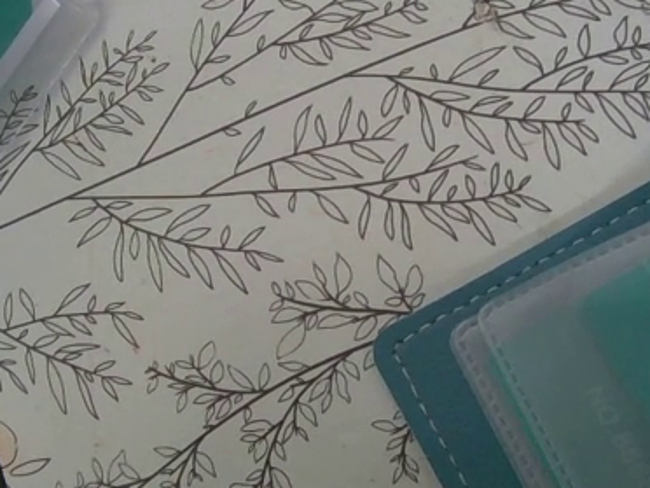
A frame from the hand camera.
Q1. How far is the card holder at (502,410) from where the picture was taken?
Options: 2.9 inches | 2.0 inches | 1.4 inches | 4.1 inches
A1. 4.1 inches

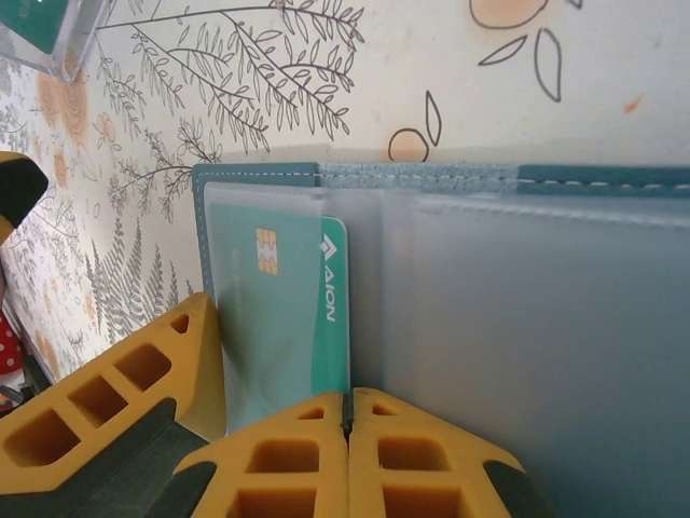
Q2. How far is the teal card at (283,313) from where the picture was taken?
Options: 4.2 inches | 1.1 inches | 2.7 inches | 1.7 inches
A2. 4.2 inches

